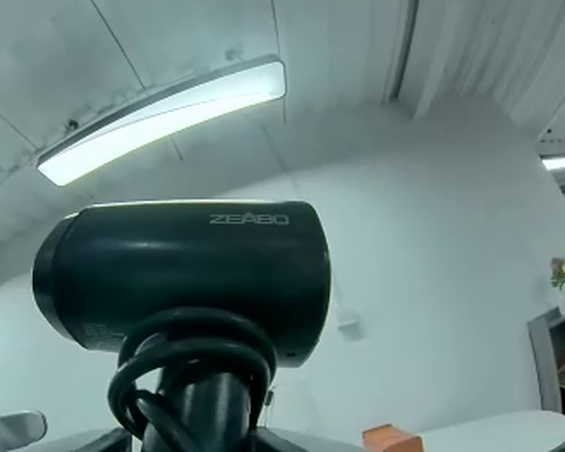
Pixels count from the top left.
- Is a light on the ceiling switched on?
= Yes, a light on the ceiling is switched on.
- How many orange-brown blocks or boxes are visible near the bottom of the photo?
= There is one orange-brown block or box.
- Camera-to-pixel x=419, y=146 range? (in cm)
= 169.7
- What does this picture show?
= The picture looks up at a dark hair dryer with its cord looped around the handle, in a white-walled room with a lit ceiling light and an orange-brown box near the bottom.
